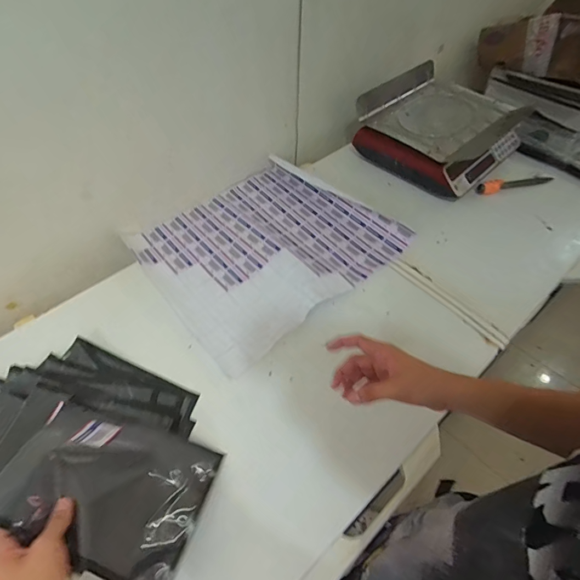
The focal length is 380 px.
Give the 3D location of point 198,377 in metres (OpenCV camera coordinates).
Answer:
(-0.160, 0.153, 0.667)

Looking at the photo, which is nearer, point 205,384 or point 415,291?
point 205,384

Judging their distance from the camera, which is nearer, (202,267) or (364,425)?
(364,425)

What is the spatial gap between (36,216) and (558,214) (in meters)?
1.205

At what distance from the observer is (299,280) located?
30.40 inches

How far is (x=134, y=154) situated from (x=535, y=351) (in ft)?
5.901

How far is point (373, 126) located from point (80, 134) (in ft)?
2.178

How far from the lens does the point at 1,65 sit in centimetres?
67.0

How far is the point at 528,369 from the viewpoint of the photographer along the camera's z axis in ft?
5.728

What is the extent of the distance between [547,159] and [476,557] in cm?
98.3

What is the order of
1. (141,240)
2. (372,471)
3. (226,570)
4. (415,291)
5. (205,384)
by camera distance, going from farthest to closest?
(141,240) → (415,291) → (205,384) → (372,471) → (226,570)

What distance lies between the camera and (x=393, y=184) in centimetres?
99.3

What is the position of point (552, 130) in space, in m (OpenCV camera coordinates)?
(0.688, -0.418, 1.003)

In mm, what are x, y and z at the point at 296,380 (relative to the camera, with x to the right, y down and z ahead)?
(12, 158, 664)

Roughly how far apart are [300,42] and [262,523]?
3.025 feet

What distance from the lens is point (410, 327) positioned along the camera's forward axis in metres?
0.742

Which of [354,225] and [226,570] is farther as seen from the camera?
[354,225]

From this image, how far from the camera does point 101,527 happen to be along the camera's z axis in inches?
17.78

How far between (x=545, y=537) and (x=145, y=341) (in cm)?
63.8

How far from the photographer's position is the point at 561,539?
0.816 feet

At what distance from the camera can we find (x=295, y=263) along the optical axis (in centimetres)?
79.5

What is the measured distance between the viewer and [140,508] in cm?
48.0

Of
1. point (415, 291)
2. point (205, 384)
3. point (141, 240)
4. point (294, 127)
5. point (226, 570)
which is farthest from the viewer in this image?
point (294, 127)
